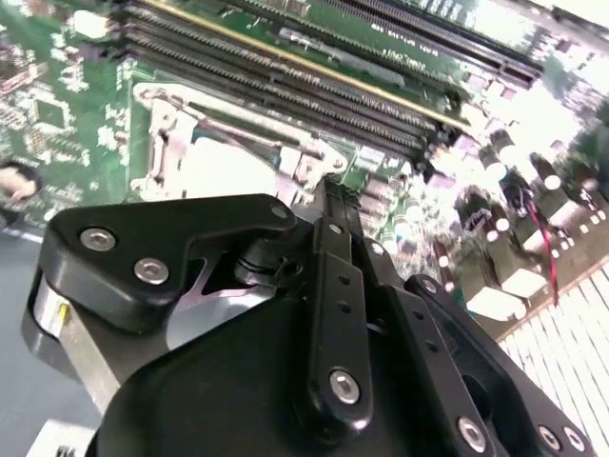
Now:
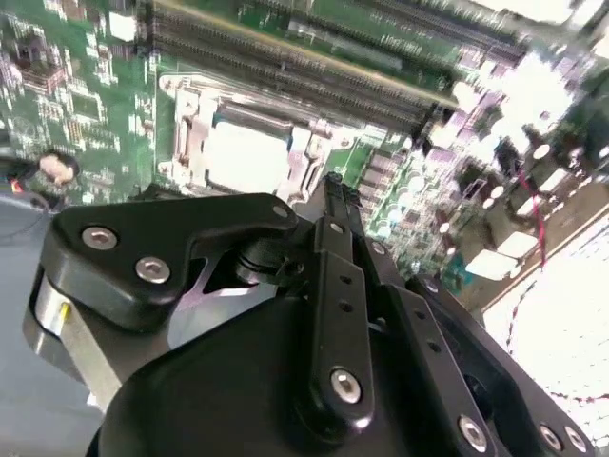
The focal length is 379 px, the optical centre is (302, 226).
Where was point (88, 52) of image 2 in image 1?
[55, 54]
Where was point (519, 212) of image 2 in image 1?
[524, 247]
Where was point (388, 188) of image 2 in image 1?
[383, 216]
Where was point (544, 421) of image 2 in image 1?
on the gripper
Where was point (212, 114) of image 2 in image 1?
[192, 129]
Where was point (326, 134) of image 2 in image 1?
[318, 155]
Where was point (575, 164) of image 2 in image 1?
[587, 197]
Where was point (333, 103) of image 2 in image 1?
[327, 121]
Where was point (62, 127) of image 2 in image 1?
[23, 136]
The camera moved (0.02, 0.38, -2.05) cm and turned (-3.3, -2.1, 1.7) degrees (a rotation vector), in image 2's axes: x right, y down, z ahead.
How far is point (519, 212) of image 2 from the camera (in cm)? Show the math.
Match in image 1: (524, 247)
Lens distortion: small
Without the rotation = (524, 247) rotated by (3.3, 2.1, -1.7) degrees = (543, 218)
Disparity in x = 543 - 519 = 24 px
Pixels from centre = 543 - 302 = 241 px
Depth = (focal length × move right - pixels from centre × move ahead) / disparity = (379 × 0.02 - 241 × (-2.05)) / 24 = (7.58 - (-494.05)) / 24 = 501.63 / 24 = 20.9 cm
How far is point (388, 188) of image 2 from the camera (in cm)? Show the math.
Match in image 1: (383, 216)
Lens distortion: small
Without the rotation = (383, 216) rotated by (3.3, 2.1, -1.7) degrees = (397, 191)
Disparity in x = 397 - 388 = 9 px, too small to triangulate
Depth ≈ 21.9 cm
